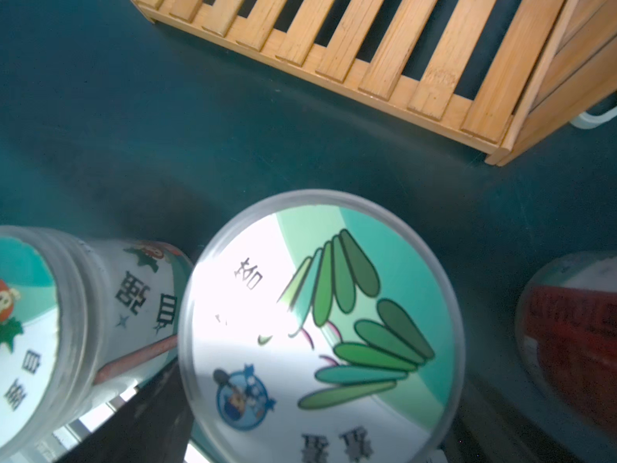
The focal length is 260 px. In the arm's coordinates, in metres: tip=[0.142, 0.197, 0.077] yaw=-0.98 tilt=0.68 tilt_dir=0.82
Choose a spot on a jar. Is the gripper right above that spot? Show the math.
Jar: pixel (318, 325)
Where the gripper would land: (310, 369)
Offset right in the image ≈ 0.006 m
Offset up in the image ≈ 0.019 m
Image right, in the arm's axes = (cos(yaw), sin(yaw)) = (cos(-0.98), sin(-0.98)) = (0.557, -0.830)
Image up, in the arm's axes = (-sin(yaw), cos(yaw)) = (0.830, 0.557)
Move = offset right × image right + offset up × image up = 0.006 × (0.557, -0.830) + 0.019 × (0.830, 0.557) = (0.019, 0.006) m
Target = tip + move = (0.142, 0.197) + (0.019, 0.006) = (0.161, 0.203) m
Distance to move = √(0.019² + 0.006²) = 0.01992 m
Lined up (within 0.02 m)? 0.01992 < 0.02, so yes
